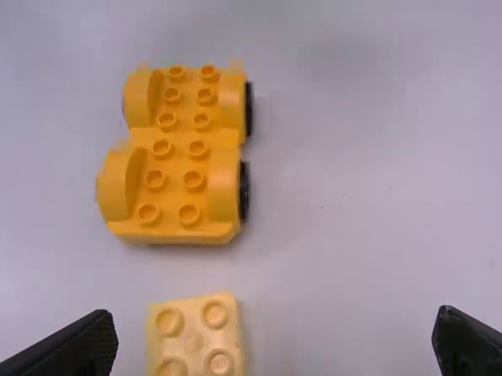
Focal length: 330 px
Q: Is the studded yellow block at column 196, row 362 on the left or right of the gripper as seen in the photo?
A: left
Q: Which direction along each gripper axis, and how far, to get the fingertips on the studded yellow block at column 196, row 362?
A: 0.026 m left; 0.025 m down; 0.008 m forward
